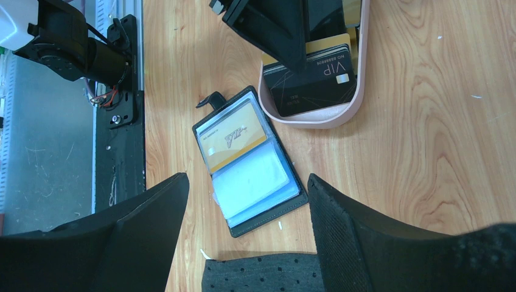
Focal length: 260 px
[INFO] fingers closest to the gold card at pixel (237, 134) or the card holder at pixel (282, 197): the card holder
[INFO] hand lateral shift for the dotted grey cloth at pixel (283, 272): 1.4 inches to the right
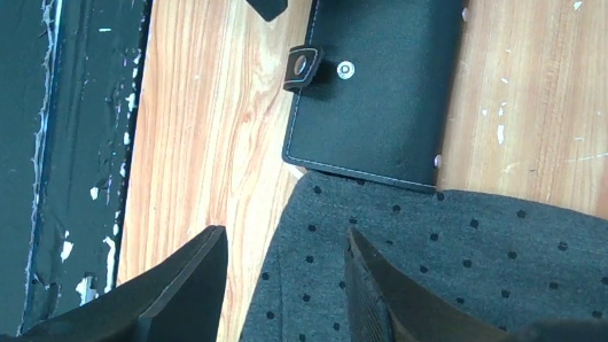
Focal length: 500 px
[INFO] hand lateral shift for the card holder at pixel (371, 68): 1.6 inches to the right
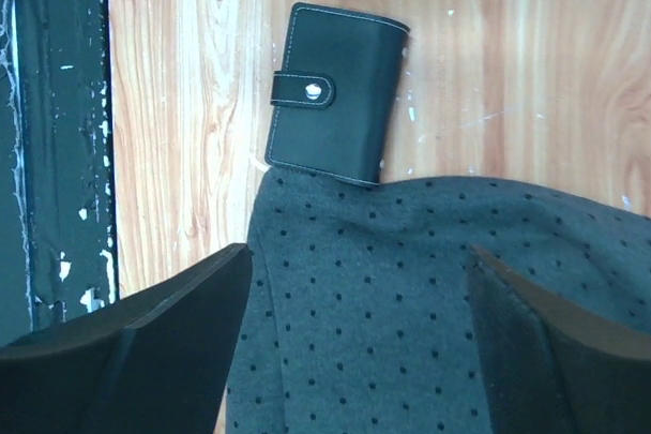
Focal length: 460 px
[INFO] hand lateral shift for the card holder at pixel (336, 78): 0.7 inches to the left
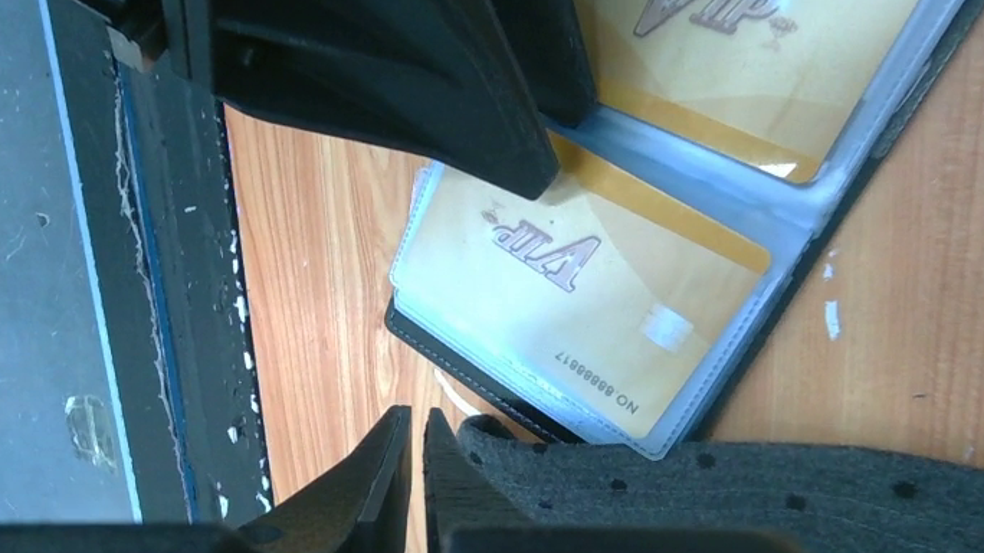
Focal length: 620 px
[INFO] hand lateral shift for the card holder at pixel (662, 318): 2.3 inches to the right
